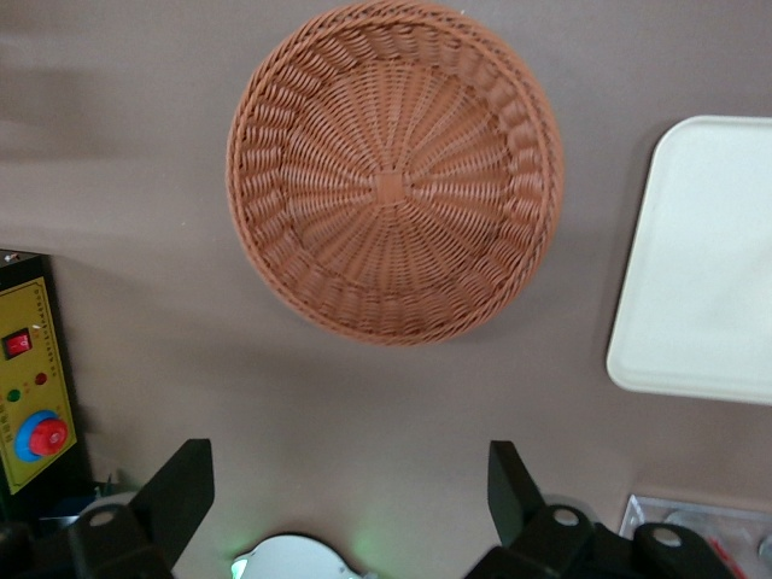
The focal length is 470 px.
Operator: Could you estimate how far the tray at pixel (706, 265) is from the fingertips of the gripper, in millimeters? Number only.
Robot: 426
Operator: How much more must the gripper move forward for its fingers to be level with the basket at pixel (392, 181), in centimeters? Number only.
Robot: 30.3
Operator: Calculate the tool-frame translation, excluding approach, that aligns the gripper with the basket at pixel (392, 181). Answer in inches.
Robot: right by 0.7 / up by 4.4
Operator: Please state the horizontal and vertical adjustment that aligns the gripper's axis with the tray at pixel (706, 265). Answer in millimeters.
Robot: right by 314 / up by 34
